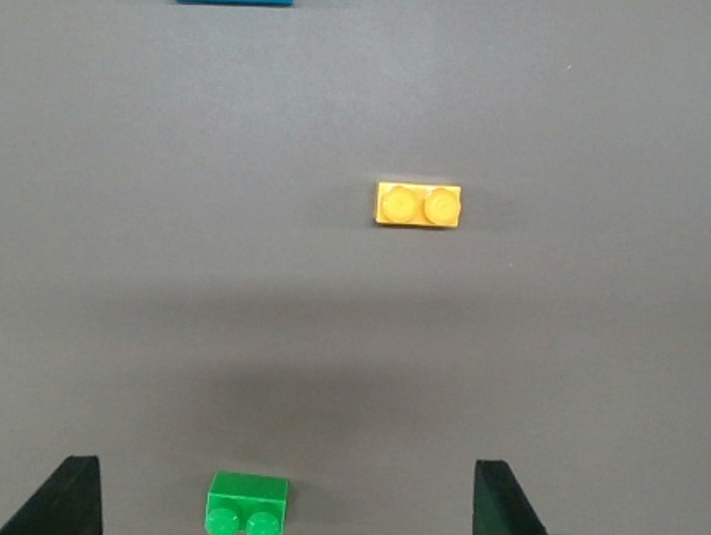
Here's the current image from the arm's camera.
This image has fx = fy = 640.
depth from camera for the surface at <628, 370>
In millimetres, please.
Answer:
552 millimetres.
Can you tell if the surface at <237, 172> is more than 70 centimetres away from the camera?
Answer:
No.
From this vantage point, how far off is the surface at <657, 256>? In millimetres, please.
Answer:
537 millimetres.
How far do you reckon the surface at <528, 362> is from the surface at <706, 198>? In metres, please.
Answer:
0.200 metres.
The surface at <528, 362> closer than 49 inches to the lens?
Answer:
Yes.
